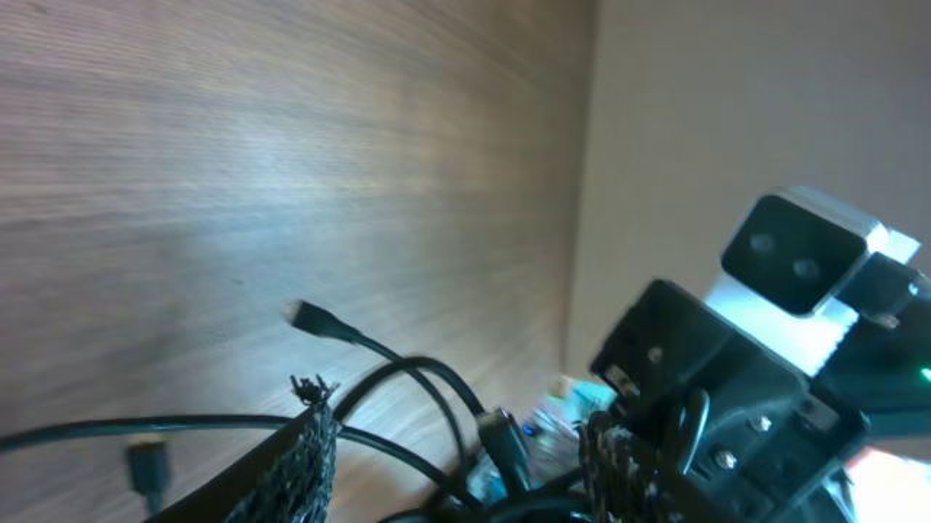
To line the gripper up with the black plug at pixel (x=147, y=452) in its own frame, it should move 6.5 in left and 4.9 in down.
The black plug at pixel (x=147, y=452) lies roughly 9.1 in from the fingertips.
